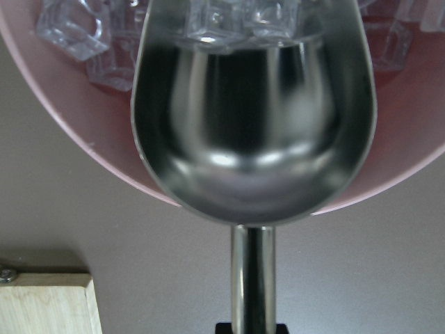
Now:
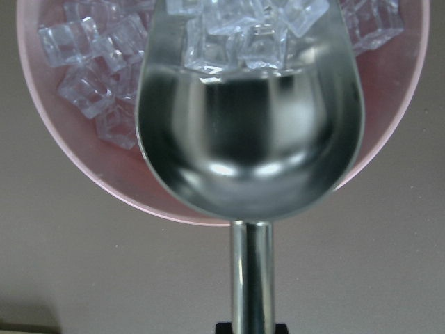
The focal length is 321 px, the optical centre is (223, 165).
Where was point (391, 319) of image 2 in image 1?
[410, 239]
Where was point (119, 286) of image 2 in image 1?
[145, 226]
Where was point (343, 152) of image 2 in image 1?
moved
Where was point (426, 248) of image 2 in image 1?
out of view
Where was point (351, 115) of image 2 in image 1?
moved
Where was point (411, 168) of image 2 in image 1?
out of view
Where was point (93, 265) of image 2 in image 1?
[114, 208]
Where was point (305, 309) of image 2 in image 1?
[330, 236]
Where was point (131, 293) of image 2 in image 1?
[158, 232]
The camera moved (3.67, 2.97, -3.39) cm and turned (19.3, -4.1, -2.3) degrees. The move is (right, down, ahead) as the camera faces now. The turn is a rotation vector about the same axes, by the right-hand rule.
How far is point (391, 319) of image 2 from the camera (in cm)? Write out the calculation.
Same point in image 1: (410, 239)
Lens distortion: small
Without the rotation = (410, 239) rotated by (-19.3, 4.1, 2.3) degrees = (470, 386)
Parallax in x = 470 − 391 = 79 px
Pixels from centre = 470 − 223 = 247 px
Depth = (focal length × move right − pixels from centre × move ahead) / parallax = (321 × 3.67 − 247 × (-3.39)) / 79 = (1178.07 − (-837.33)) / 79 = 2015.4 / 79 = 25.5 cm
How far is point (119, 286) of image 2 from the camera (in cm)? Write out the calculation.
Same point in image 1: (145, 226)
Lens distortion: small
Without the rotation = (145, 226) rotated by (-19.3, 4.1, 2.3) degrees = (156, 345)
Parallax in y = 345 − 286 = 59 px
Pixels from centre = 345 − 165 = 180 px
Depth = (focal length × move down − pixels from centre × move ahead) / parallax = (321 × 2.97 − 180 × (-3.39)) / 59 = (953.37 − (-610.2)) / 59 = 1563.57 / 59 = 26.5 cm
